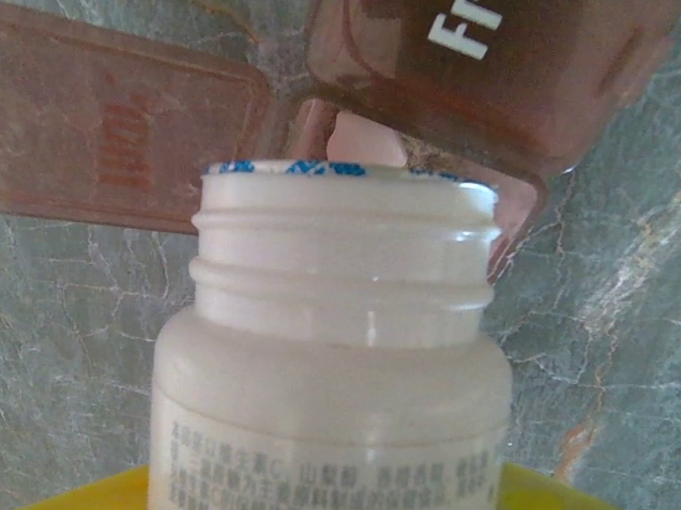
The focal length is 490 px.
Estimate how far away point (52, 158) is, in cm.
6.6
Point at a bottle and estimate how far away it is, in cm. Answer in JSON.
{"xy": [334, 390], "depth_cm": 5.0}
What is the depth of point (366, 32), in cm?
6.1
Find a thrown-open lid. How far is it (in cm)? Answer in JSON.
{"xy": [100, 132], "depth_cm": 6.5}
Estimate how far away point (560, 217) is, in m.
0.087
